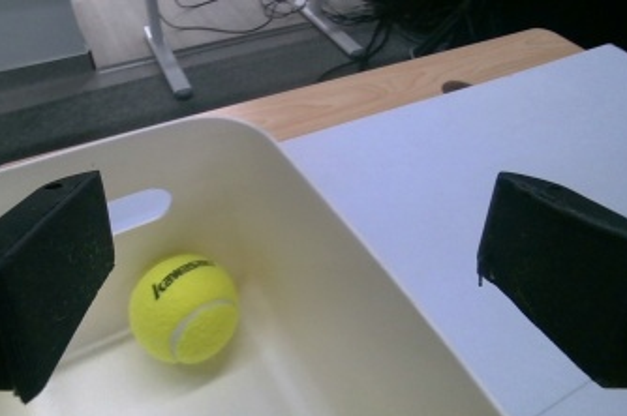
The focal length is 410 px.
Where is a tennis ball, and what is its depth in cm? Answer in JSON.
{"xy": [183, 302], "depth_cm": 23.4}
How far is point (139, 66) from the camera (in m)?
1.706
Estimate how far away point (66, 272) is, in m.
0.075
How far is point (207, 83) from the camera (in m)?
1.660
